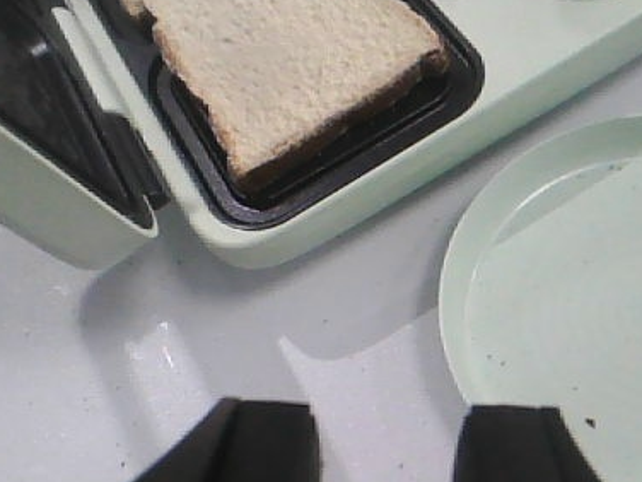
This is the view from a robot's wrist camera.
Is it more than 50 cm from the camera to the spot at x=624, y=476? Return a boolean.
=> false
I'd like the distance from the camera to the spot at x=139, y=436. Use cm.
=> 38.9
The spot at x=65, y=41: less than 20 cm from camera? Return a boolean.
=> false
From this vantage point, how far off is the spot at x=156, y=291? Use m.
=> 0.425
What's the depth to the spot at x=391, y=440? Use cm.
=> 36.0
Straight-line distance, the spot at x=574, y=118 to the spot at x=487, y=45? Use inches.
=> 2.7
